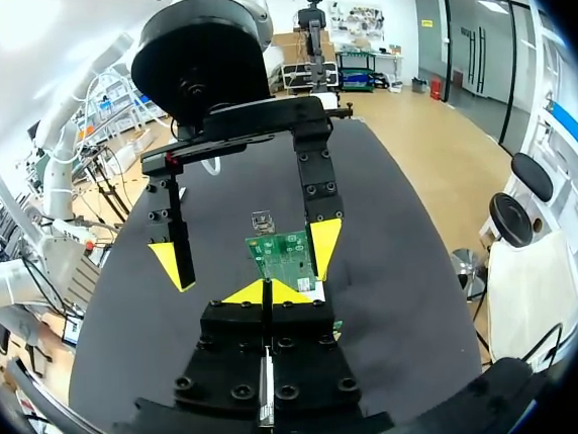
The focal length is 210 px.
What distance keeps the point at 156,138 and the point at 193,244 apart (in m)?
3.394

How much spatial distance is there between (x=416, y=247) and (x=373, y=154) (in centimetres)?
27.8

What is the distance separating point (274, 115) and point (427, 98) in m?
4.183

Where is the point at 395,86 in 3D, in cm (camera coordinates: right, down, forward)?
(195.2, -227.3, 293.2)

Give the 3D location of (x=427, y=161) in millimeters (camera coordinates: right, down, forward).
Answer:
(1280, -483, 1603)

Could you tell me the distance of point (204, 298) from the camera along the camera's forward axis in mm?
285

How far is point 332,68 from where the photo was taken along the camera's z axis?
251.0 centimetres

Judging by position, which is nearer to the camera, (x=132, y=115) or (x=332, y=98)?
(x=332, y=98)

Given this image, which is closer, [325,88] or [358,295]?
[358,295]

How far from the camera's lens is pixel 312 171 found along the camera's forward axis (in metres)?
0.127

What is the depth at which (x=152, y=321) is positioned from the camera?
10.07 inches

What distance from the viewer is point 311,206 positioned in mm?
125

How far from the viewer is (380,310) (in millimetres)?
249

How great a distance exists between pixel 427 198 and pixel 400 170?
1166 millimetres

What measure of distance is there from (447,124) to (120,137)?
526.1 cm

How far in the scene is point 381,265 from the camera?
0.295 m

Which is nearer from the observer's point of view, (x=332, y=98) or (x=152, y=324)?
(x=152, y=324)

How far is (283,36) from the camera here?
7.548 ft

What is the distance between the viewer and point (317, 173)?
0.127 metres

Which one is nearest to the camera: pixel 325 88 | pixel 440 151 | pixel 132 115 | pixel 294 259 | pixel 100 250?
pixel 294 259

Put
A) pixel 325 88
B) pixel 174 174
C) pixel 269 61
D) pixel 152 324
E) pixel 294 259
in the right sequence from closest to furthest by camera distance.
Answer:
pixel 174 174
pixel 294 259
pixel 152 324
pixel 325 88
pixel 269 61

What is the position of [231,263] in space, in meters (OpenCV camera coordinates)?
(-0.090, 0.075, 0.327)

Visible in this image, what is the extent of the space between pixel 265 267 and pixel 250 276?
0.398 feet
